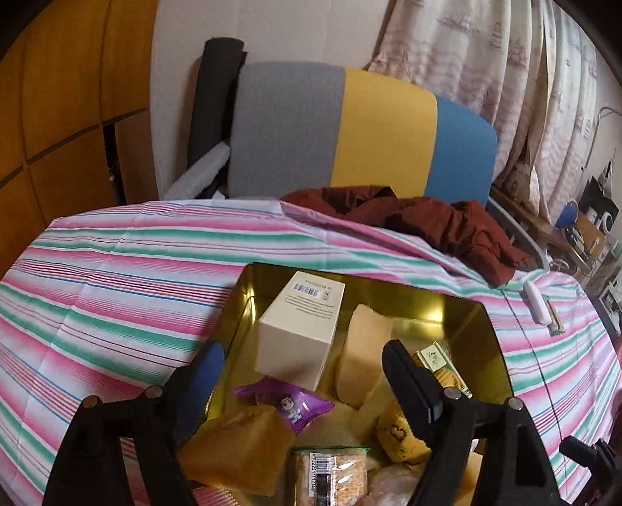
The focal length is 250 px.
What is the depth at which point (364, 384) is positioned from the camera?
0.166 m

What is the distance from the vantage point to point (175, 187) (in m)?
0.500

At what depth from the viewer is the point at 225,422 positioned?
114 millimetres

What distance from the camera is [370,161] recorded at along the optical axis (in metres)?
0.828

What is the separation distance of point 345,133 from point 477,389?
0.819m

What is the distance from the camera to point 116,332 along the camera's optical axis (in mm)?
195

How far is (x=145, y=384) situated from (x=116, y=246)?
0.245m

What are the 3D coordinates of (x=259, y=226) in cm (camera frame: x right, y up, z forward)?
(-7.8, 4.0, 36.6)

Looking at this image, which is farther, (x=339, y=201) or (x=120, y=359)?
(x=339, y=201)

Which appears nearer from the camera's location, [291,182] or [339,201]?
[339,201]

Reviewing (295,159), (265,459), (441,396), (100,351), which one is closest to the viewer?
(441,396)

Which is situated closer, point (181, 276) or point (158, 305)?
point (158, 305)

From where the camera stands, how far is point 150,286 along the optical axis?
252 mm

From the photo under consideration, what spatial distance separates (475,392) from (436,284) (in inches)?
6.82

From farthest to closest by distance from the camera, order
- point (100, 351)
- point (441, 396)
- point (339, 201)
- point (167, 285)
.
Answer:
1. point (339, 201)
2. point (167, 285)
3. point (100, 351)
4. point (441, 396)

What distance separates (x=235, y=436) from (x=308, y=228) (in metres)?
0.307

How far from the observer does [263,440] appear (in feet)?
0.351

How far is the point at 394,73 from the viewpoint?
2.692 ft

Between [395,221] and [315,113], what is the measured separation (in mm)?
548

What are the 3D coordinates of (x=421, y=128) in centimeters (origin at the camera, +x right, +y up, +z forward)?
(41.6, 47.8, 77.8)

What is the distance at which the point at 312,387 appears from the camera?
0.163 m

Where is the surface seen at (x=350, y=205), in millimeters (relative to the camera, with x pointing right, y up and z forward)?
(92, 111, 559)

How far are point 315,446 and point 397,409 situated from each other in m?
0.071
